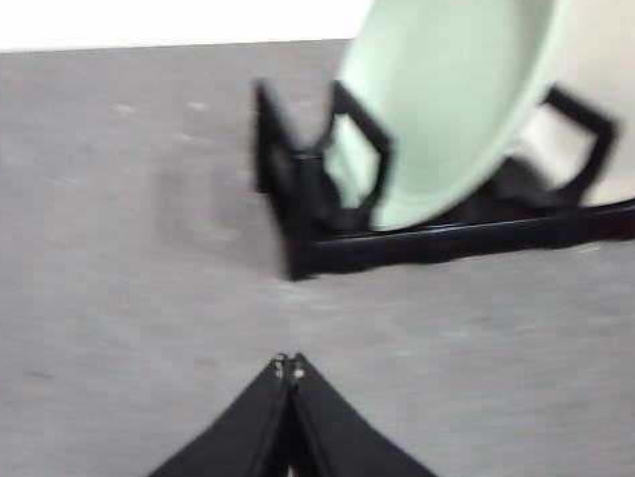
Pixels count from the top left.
Guess how far the rack at pixel [386, 238] is from the lens.
The camera depth at the rack at pixel [386, 238] is 35.0 cm.
the depth at the spot at [311, 429]?
The spot at [311, 429] has a depth from the camera of 9.5 cm.
Please compute the straight-line distance between the spot at [147, 217] and the spot at [243, 275].
Between the spot at [147, 217] and the spot at [243, 275], the distance is 8.9 cm.
